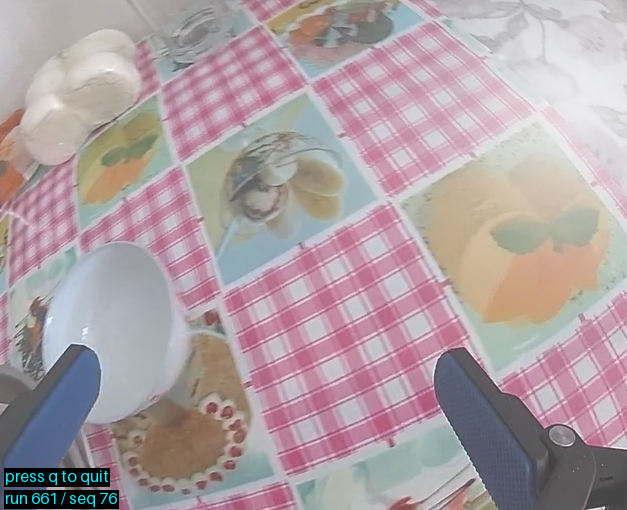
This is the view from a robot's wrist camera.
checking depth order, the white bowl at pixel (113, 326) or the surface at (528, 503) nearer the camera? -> the surface at (528, 503)
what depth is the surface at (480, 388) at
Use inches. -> roughly 3.5 inches
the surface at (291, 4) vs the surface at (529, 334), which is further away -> the surface at (291, 4)
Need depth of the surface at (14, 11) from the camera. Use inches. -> roughly 13.2 inches
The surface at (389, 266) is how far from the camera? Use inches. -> roughly 9.0 inches
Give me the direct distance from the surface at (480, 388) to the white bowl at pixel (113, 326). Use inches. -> roughly 9.2 inches
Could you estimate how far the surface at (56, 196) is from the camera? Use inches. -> roughly 14.1 inches
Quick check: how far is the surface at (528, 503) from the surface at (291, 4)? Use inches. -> roughly 16.7 inches
